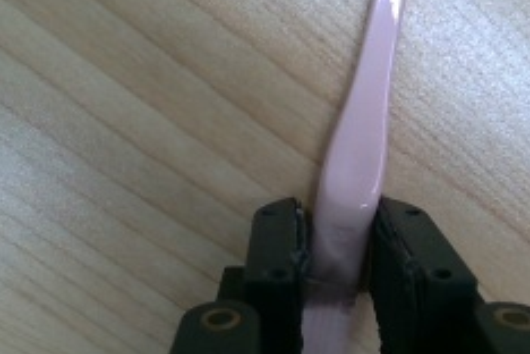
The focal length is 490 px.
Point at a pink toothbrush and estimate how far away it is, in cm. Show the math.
Position in the image: (352, 171)
Endpoints: (315, 205), (372, 217)
Span in the image = sqrt((372 - 315)**2 + (217 - 205)**2) = 58 px
Physical span ~ 1.1 cm
Distance = focal length * physical span / span in the image = 490 * 1.1 / 58 = 9.3 cm
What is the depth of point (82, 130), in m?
0.103
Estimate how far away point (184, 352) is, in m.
0.061
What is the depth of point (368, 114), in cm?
10.0
